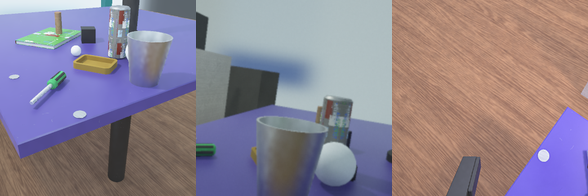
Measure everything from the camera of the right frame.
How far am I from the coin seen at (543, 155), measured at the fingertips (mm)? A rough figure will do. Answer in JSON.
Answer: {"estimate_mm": 280}
